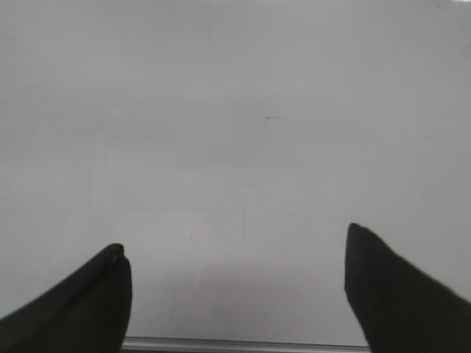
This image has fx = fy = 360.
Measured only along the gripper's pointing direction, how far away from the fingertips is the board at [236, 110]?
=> 182 mm
